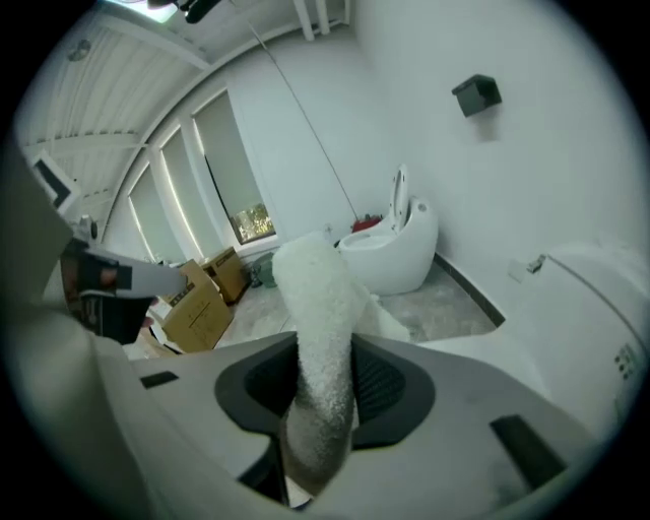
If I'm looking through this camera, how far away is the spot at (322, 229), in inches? 70.2 inches
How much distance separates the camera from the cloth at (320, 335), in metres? 0.093 metres
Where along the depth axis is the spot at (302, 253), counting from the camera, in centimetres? 11.3 centimetres
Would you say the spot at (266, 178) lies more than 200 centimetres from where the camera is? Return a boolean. false
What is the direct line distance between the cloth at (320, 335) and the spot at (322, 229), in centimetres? 172.1 centimetres
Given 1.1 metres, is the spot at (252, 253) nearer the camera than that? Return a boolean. false
